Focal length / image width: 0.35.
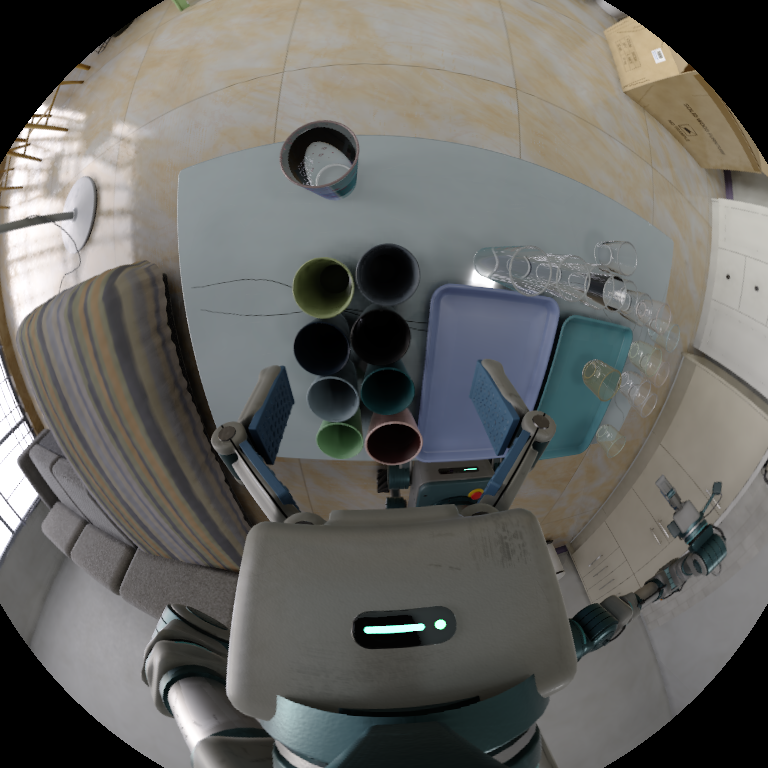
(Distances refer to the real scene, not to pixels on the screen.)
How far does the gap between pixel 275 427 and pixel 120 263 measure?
130.8cm

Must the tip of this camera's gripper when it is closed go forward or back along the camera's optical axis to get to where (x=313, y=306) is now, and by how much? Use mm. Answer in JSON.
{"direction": "forward", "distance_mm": 177}

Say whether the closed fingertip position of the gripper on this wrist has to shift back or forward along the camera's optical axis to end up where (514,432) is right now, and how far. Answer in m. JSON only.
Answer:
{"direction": "back", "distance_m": 0.030}

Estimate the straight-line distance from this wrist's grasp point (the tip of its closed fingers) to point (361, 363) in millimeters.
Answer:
303

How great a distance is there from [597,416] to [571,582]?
240.9cm

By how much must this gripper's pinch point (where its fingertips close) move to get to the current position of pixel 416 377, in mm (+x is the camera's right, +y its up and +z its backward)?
(56, 9, -315)

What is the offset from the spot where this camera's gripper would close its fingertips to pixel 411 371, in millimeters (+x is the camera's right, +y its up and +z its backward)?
(47, 19, -309)

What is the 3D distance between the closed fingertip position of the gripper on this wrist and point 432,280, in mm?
292

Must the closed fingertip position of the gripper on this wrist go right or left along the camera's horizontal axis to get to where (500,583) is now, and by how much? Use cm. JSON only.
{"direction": "right", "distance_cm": 2.4}

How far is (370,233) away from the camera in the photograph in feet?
1.109

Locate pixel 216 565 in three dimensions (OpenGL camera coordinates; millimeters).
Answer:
(-989, -1071, -1095)

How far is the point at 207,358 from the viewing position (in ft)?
1.368

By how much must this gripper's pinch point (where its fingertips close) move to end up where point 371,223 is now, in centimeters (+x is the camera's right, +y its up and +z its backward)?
(-1.7, 22.6, -19.5)

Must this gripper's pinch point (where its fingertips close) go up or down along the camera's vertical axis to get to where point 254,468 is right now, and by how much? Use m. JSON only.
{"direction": "down", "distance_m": 0.030}

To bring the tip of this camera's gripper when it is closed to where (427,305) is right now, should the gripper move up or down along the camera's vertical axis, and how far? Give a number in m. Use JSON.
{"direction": "up", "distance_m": 0.118}

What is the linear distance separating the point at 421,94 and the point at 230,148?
2.106 feet

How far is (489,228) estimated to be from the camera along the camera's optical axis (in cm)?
33.4

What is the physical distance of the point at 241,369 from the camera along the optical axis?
16.98 inches

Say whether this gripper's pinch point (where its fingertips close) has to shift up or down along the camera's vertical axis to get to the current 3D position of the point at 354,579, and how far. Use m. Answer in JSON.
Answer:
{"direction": "down", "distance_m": 0.040}

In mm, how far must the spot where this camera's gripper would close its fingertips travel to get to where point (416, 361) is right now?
308
